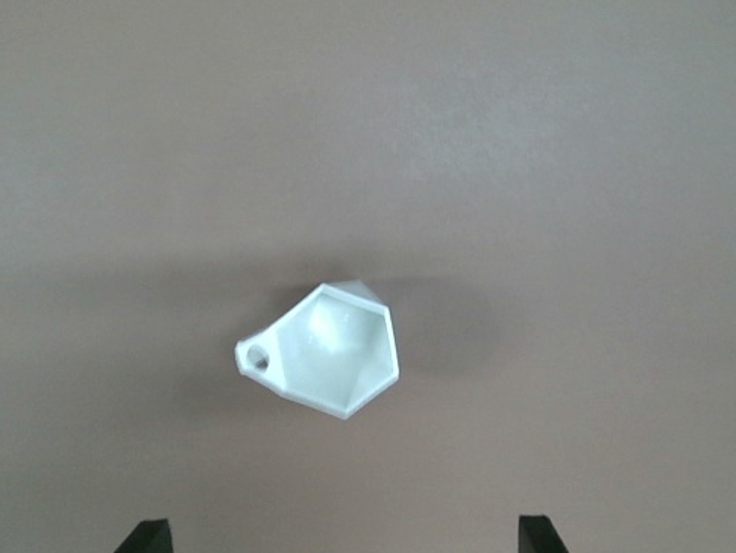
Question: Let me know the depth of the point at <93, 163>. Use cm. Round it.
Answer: Depth: 47 cm.

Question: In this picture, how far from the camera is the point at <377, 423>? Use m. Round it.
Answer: Estimated at 0.48 m.

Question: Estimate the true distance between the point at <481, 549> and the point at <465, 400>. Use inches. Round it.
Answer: Best guess: 5 in.

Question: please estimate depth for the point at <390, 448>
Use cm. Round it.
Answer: Close to 49 cm.

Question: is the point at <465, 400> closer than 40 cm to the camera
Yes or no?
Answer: No

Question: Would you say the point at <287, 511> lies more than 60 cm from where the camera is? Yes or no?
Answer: No

